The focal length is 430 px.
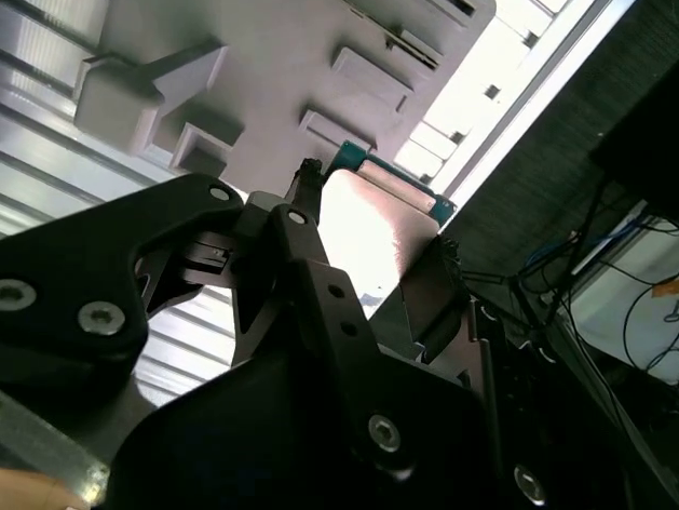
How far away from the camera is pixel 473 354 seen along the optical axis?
0.323 feet

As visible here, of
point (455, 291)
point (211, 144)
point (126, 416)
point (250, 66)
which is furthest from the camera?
point (211, 144)

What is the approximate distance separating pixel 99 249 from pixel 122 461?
37 millimetres

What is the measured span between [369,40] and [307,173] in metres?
0.191

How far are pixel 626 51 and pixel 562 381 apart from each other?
125.9 centimetres

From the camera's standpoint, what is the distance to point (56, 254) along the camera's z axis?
69 millimetres

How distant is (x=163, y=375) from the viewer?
1.549 feet

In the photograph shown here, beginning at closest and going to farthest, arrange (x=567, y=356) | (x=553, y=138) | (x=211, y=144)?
(x=211, y=144)
(x=567, y=356)
(x=553, y=138)

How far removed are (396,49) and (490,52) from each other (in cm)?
7.5

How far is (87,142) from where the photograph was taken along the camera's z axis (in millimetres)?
332

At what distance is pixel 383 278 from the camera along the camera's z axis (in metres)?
0.156

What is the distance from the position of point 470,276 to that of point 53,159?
1.184m

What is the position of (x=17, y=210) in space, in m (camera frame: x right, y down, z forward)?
(-0.277, -0.039, 0.364)

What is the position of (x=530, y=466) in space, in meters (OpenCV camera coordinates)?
(0.031, 0.035, 0.070)

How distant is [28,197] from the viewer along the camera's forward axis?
0.358 m

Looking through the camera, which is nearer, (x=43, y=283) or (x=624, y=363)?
(x=43, y=283)

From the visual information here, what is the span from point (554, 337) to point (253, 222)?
1.150 m

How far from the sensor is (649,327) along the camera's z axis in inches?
52.80

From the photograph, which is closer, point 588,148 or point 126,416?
point 126,416

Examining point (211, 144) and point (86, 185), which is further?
point (86, 185)

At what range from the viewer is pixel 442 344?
121mm

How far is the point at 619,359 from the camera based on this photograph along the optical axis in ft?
4.676

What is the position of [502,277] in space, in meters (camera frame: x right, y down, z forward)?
(0.501, 0.068, 1.315)
